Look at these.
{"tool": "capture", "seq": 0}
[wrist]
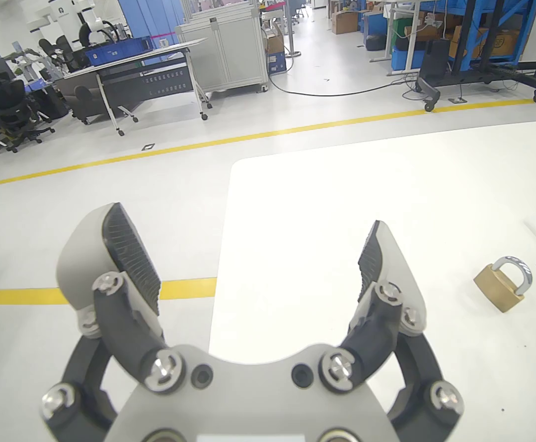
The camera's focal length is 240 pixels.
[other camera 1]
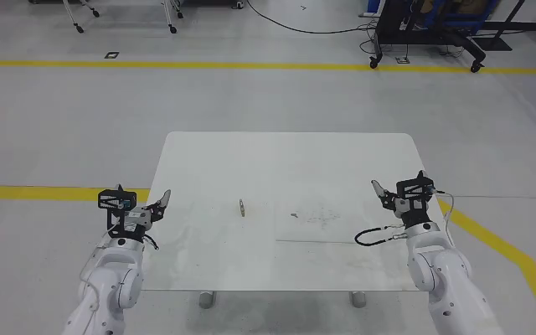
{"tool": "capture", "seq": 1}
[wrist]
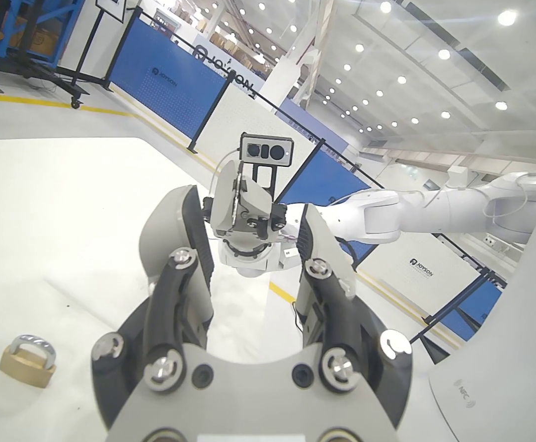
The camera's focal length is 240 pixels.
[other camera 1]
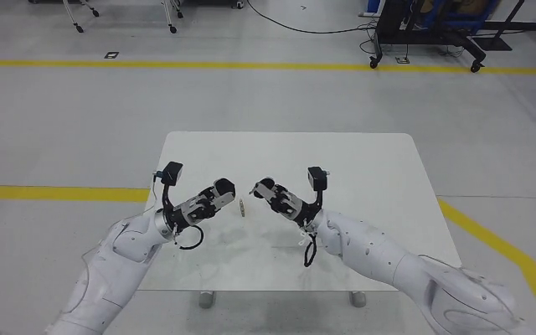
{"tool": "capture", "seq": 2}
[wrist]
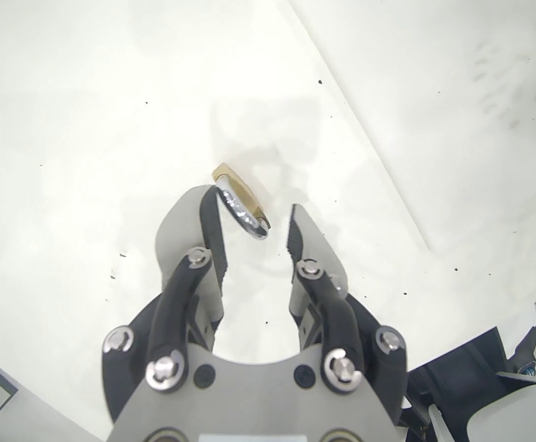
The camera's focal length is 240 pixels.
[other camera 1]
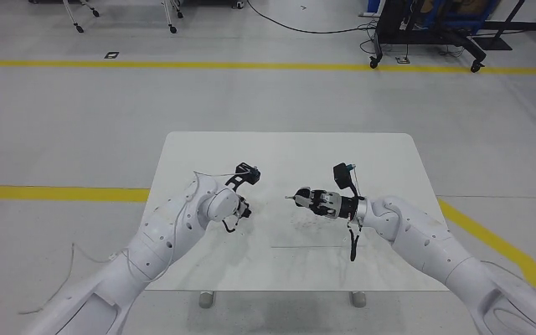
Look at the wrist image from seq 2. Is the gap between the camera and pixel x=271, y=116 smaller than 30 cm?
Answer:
yes
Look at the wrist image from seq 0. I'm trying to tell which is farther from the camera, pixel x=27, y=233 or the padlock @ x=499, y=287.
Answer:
Pixel x=27, y=233 is deeper.
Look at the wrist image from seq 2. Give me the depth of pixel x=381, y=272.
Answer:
Approximately 19.3 cm.
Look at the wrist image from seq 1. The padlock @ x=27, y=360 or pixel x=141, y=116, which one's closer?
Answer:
The padlock @ x=27, y=360, by the look of it.
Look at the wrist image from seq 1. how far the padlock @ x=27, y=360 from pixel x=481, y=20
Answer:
Approximately 476.1 cm.
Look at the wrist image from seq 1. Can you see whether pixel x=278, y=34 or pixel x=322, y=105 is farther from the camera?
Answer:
My answer is pixel x=322, y=105.
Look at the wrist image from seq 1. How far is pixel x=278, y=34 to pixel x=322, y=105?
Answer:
I'd say 211.9 cm.
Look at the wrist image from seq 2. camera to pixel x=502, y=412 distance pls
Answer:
Roughly 30.7 cm from the viewpoint.
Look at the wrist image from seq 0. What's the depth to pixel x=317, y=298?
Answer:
Looks like 29.5 cm.
